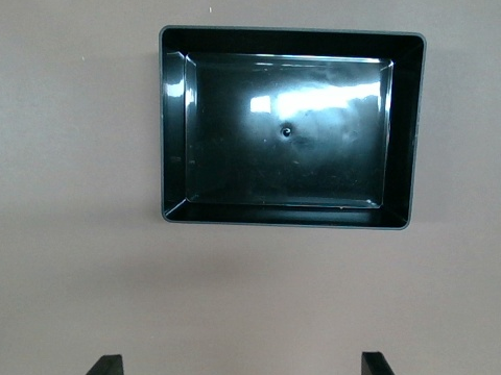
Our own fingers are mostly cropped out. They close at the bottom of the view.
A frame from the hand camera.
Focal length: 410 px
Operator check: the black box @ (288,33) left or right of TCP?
right
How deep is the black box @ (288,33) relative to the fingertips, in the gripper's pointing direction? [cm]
about 35.1cm
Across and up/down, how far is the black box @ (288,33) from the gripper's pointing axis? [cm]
right: 3.7cm / up: 23.9cm
